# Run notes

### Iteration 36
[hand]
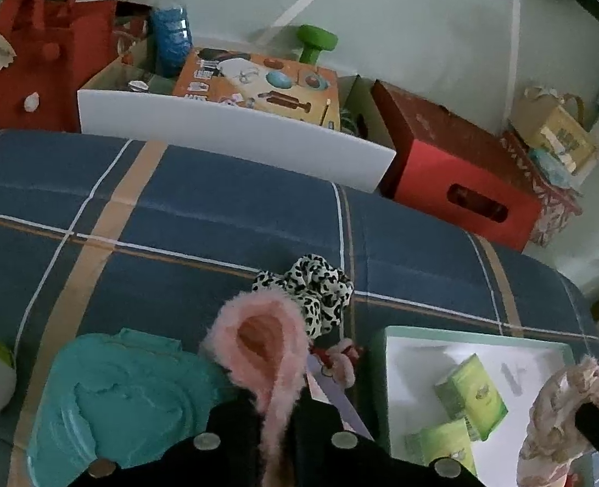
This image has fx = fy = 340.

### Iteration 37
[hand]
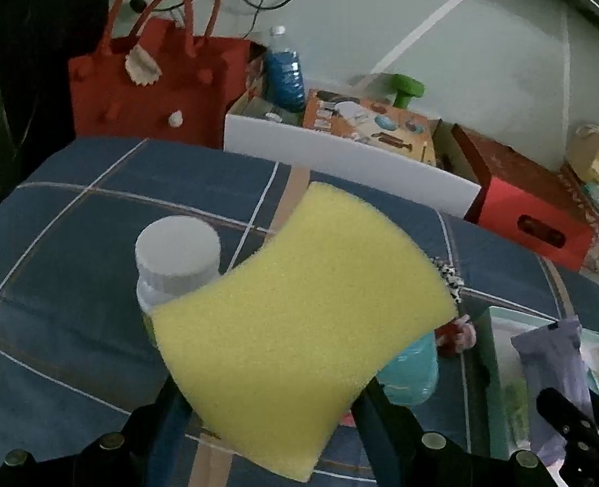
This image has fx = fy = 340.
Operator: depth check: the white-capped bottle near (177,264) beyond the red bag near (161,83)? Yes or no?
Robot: No
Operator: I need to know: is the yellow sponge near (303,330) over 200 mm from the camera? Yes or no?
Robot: No
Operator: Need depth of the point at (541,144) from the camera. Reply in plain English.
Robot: The estimated depth of the point at (541,144) from the camera is 696 mm.
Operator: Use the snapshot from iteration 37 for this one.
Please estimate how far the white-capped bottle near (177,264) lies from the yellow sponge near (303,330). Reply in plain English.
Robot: Measured point to point, the white-capped bottle near (177,264) and the yellow sponge near (303,330) are 104 mm apart.
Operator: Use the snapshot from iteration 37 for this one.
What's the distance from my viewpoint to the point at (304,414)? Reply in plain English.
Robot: The point at (304,414) has a depth from the camera of 95 mm.
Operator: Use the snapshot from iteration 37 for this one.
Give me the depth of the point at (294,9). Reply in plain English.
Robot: The depth of the point at (294,9) is 607 mm.
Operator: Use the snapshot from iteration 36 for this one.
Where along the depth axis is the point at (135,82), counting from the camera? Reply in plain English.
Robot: The distance between the camera and the point at (135,82) comes out to 389 mm.
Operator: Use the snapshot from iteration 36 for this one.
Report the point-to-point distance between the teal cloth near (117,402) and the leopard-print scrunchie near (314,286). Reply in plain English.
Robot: The 3D distance between the teal cloth near (117,402) and the leopard-print scrunchie near (314,286) comes to 179 mm.
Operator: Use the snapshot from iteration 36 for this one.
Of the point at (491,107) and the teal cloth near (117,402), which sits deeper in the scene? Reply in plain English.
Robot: Seen from the camera, of the point at (491,107) and the teal cloth near (117,402) the further one is the point at (491,107).
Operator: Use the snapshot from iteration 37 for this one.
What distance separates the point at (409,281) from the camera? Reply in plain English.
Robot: The distance from the camera to the point at (409,281) is 118 mm.
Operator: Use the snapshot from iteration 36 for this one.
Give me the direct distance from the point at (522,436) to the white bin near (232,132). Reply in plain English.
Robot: The distance separating the point at (522,436) and the white bin near (232,132) is roughly 458 mm.
